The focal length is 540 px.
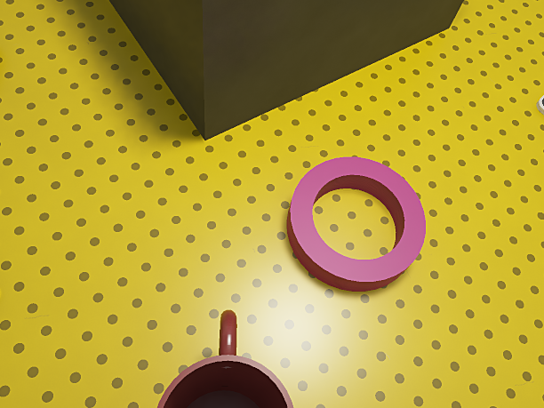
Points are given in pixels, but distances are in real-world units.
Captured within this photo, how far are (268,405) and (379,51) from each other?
0.350m

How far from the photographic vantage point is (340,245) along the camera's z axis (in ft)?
1.453

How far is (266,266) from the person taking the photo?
428 mm

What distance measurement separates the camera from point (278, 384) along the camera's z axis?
28.1cm

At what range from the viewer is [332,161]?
0.451m

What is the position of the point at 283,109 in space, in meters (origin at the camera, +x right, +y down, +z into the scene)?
(0.011, -0.088, 0.500)

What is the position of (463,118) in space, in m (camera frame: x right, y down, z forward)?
(0.187, -0.083, 0.517)

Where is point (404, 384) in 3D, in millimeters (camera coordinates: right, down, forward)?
(98, 134, 396)

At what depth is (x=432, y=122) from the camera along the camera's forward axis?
1.678 ft

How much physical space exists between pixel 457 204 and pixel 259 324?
207mm

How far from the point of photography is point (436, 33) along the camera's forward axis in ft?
1.849

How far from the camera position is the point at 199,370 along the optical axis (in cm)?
28.9

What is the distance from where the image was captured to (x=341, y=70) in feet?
1.683

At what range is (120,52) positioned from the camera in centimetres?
51.1
